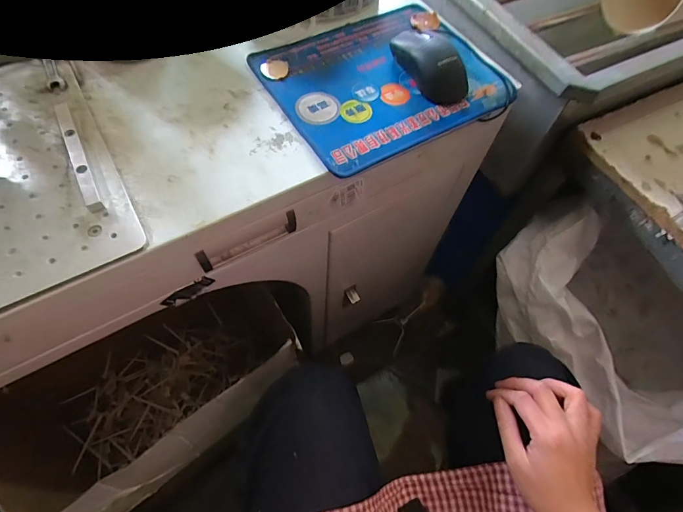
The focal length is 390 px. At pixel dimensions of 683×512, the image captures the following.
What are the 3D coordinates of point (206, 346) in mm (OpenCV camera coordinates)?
(-302, 203, 860)

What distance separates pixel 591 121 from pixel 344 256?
385 mm

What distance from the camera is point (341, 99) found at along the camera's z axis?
0.433 m

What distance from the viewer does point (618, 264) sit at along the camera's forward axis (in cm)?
76.5

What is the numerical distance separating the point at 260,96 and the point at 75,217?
0.223 m

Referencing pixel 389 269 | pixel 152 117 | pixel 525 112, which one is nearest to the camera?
pixel 152 117

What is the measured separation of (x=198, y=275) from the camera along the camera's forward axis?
0.407 metres

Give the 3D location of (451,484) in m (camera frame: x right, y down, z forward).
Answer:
(0.132, 0.276, 0.464)

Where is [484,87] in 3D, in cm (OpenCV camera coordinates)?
(16.9, -20.0, 45.5)

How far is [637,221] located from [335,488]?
49.1 centimetres

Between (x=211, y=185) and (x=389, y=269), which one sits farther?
(x=389, y=269)

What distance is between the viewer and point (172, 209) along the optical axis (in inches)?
13.95

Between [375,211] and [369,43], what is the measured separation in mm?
213

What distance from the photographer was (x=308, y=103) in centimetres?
42.6

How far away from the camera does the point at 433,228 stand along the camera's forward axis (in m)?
0.723

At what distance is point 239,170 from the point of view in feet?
1.254

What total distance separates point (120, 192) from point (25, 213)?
0.078 meters

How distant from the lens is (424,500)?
47.3cm

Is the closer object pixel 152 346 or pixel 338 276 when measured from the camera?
pixel 338 276

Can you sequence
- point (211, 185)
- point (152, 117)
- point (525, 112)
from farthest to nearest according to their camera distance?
point (525, 112)
point (152, 117)
point (211, 185)

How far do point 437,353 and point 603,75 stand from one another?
679 mm

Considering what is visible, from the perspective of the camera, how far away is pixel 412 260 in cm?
82.4

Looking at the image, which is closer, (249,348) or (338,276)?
(338,276)
